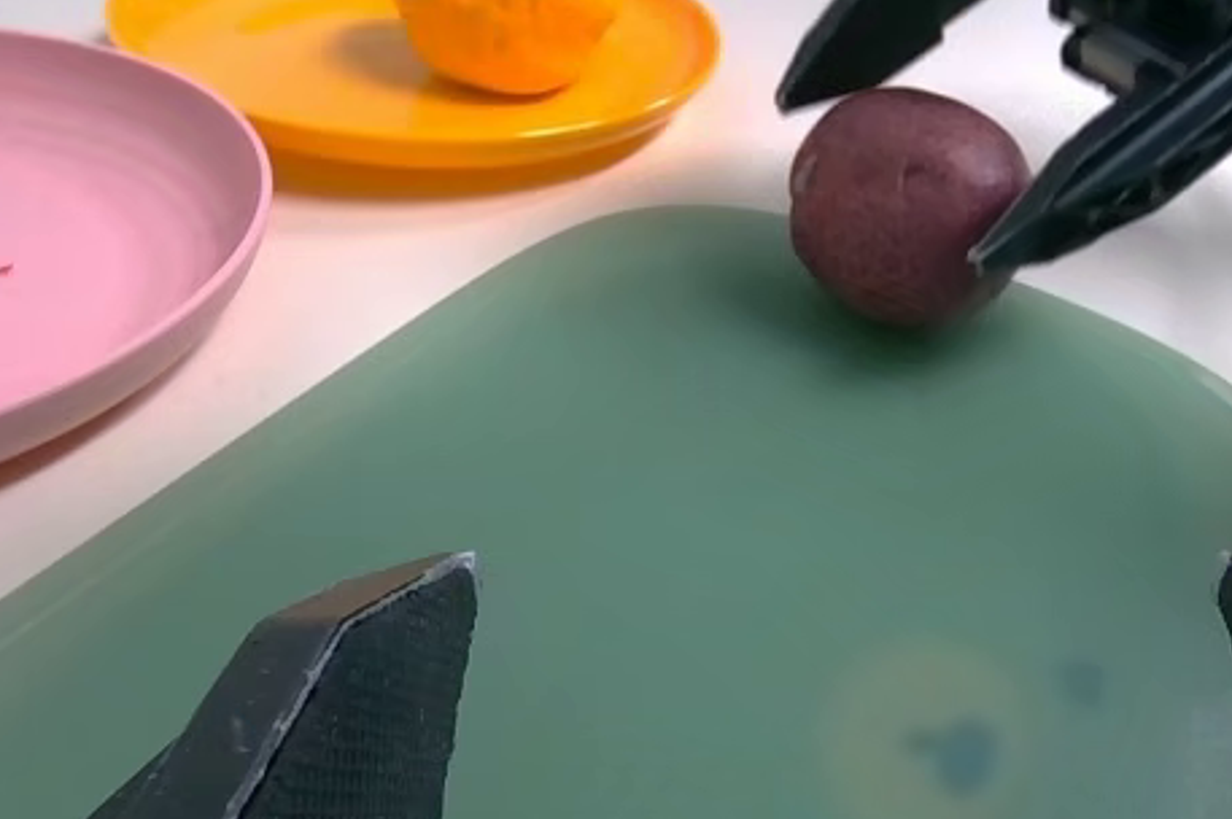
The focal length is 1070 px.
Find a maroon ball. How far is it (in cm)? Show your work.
Pixel: (904, 176)
Endpoints: (882, 320), (925, 93)
Size in pixels = √((925 − 882)² + (320 − 93)²) = 231 px
Real size ≈ 5.4 cm
Distance = focal length × real size / size in pixels = 1070 × 5.4 / 231 = 25.0 cm
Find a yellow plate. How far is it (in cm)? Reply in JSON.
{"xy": [276, 14], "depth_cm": 38.2}
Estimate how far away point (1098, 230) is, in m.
0.23
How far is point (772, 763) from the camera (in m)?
0.18
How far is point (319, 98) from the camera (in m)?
0.34
